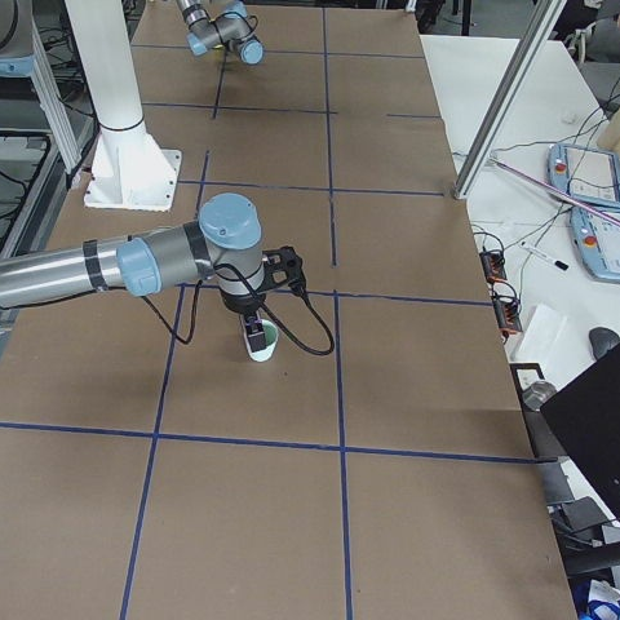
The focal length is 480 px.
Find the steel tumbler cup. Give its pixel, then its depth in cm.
(536, 394), 108.8 cm
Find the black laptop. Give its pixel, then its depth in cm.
(609, 417), 82.5 cm
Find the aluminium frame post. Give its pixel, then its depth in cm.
(512, 96), 114.9 cm
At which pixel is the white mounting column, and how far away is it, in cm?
(127, 168), 136.0 cm
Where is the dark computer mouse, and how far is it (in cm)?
(601, 339), 125.4 cm
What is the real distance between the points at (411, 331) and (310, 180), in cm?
59.5
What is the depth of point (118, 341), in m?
1.157
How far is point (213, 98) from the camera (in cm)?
174.6
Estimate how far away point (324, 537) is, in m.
0.912
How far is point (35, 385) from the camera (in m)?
1.090
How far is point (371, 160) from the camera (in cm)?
155.4
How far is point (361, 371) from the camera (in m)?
1.115
